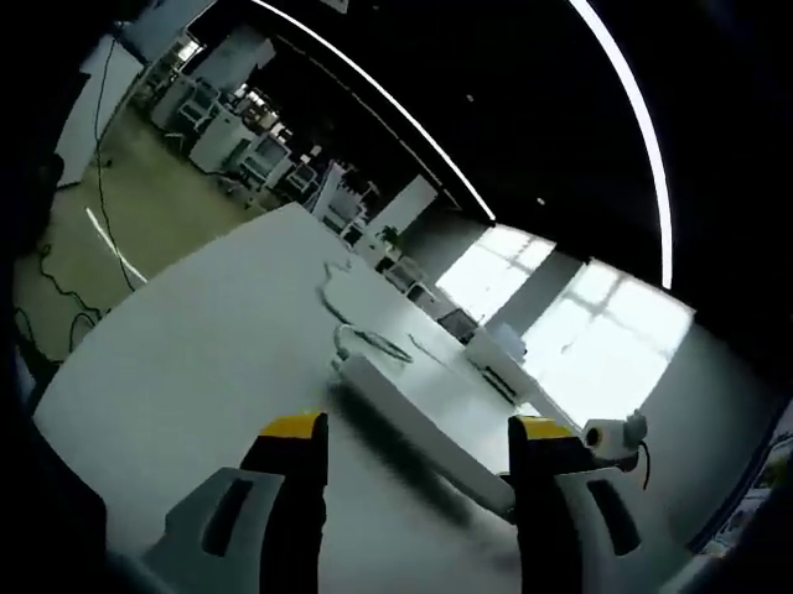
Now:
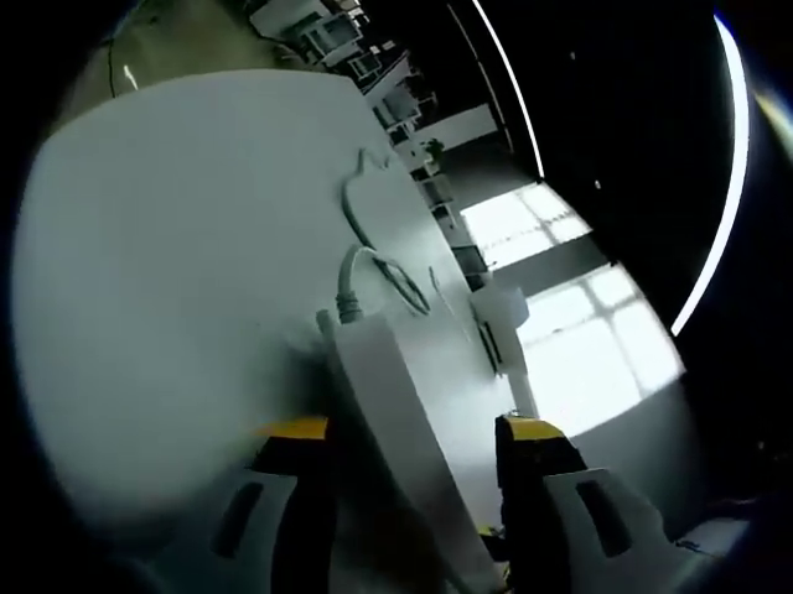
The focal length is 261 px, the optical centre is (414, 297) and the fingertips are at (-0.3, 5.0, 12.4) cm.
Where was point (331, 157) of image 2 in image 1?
[305, 271]
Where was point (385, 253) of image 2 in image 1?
[364, 327]
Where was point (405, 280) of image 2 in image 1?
[385, 342]
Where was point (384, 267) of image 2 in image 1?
[365, 336]
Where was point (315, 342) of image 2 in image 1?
[334, 376]
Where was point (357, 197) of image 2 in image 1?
[330, 293]
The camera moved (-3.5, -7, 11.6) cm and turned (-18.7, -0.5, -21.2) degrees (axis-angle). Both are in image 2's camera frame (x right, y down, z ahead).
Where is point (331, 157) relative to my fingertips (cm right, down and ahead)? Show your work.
Match in image 1: (305, 271)
Lens distortion: too large to triangulate
Estimated depth ~ 26.0 cm
Right of the camera ~ -9.6 cm
Down from the camera ~ -16.2 cm
Offset = (right, down, depth) - fingertips = (-9.6, -16.2, 26.0) - (-0.3, 5.0, 12.4) = (-9.3, -21.2, 13.6) cm
If I closed now, would that point be between the fingertips? no
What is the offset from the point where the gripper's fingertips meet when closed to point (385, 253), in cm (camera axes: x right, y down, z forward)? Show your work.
Match in image 1: (364, 327)
Lens distortion: small
Without the rotation = (364, 327) rotated by (18.7, 0.5, 21.2) degrees = (373, 222)
Parallax in y = 222 - 253 = -31 px
Pixels from centre = 222 - 297 = -75 px
Depth = (focal length * move down - pixels from centre * move ahead) / parallax = (261 * (-7) - (-75) * 11.6) / (-31) = (-1827 - (-870)) / (-31) = -957 / (-31) = 30.9 cm
Right of the camera ~ -3.4 cm
Down from the camera ~ -5.4 cm
Offset = (right, down, depth) - fingertips = (-3.4, -5.4, 30.9) - (-0.3, 5.0, 12.4) = (-3.1, -10.4, 18.5) cm
If I closed now, would that point be between the fingertips? no
